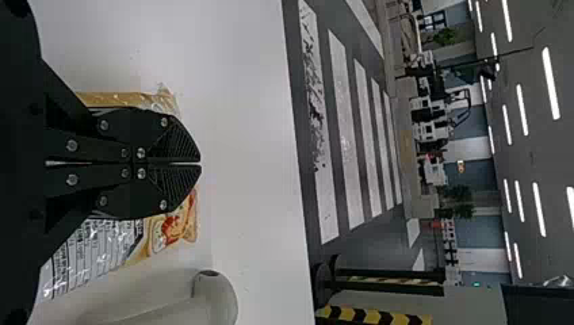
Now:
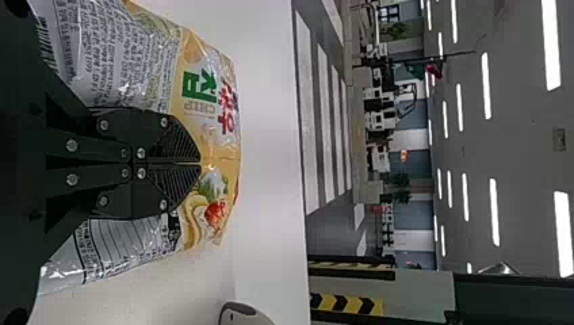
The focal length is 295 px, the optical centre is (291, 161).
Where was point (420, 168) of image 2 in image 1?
[483, 180]
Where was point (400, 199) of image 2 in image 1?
[461, 214]
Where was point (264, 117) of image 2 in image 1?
[248, 121]
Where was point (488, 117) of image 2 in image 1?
[556, 117]
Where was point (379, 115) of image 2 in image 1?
[429, 125]
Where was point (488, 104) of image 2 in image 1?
[554, 103]
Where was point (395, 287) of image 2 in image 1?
[445, 304]
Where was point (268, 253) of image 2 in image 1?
[254, 239]
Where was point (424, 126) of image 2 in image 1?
[484, 134]
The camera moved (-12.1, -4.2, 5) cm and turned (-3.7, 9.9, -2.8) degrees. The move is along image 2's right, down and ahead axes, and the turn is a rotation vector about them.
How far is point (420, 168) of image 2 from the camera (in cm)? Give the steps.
Same point in image 1: (483, 180)
Lens distortion: small
Corrected for the turn = (483, 180) rotated by (3.7, -9.9, 2.8) degrees = (416, 167)
Shift in x = 416 - 420 = -4 px, too small to triangulate
Depth by eye ≈ 1299.6 cm
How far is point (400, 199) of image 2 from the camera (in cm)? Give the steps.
Same point in image 1: (461, 214)
Lens distortion: small
Corrected for the turn = (461, 214) rotated by (3.7, -9.9, 2.8) degrees = (395, 198)
Shift in x = 395 - 400 = -5 px, too small to triangulate
Depth by eye ≈ 1336.8 cm
